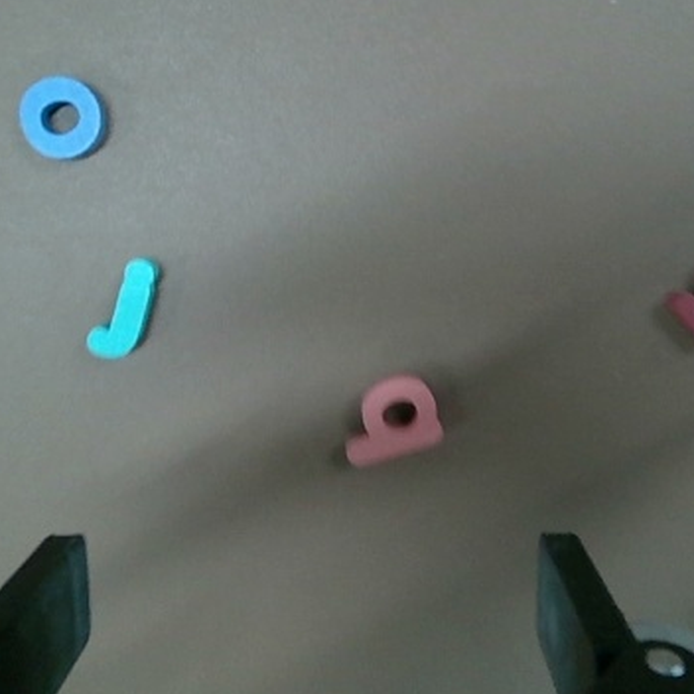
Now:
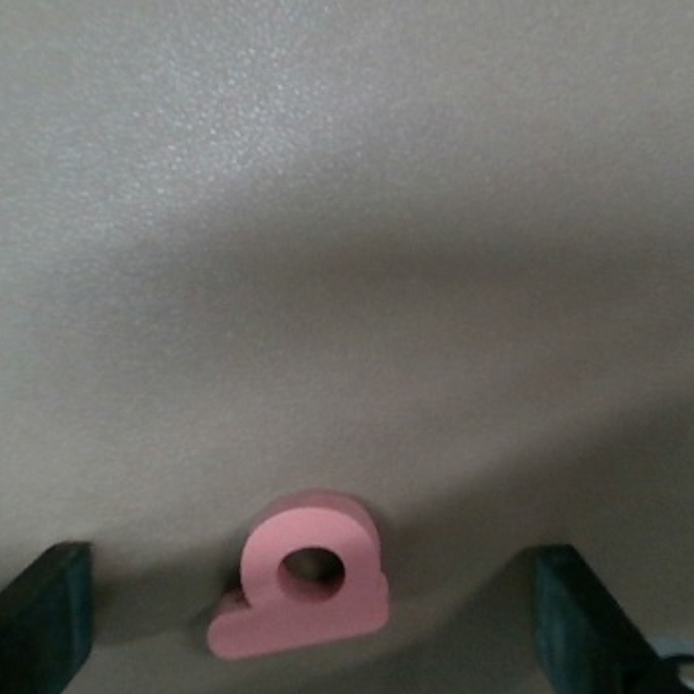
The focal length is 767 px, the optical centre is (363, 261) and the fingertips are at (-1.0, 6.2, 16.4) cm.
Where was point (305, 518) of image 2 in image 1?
[395, 385]
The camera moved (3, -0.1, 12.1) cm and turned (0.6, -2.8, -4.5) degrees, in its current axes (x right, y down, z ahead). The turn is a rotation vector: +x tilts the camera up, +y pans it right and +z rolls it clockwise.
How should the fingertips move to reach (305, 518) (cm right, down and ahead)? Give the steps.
Same point in image 1: (395, 385)
Lens distortion: small
Corrected for the turn = (395, 385) rotated by (-0.6, 2.8, 4.5) degrees = (422, 397)
Parallax in y = 397 - 518 = -121 px
Pixels from centre = 397 - 261 = 136 px
Depth = (focal length * move down - pixels from centre * move ahead) / parallax = (767 * (-0.1) - 136 * 12.1) / (-121) = (-76.7 - 1645.6) / (-121) = -1722.3 / (-121) = 14.2 cm
Right of the camera = (x - centre x) * depth / focal length = (305 - 363) * 14.2 / 767 = -1.1 cm
Down from the camera = (y - centre y) * depth / focal length = (518 - 261) * 14.2 / 767 = 4.8 cm
Offset = (right, down, depth) - fingertips = (-1.1, 4.8, 14.2) - (-1.0, 6.2, 16.4) = (-0.1, -1.4, -2.2) cm
Between the fingers? maybe
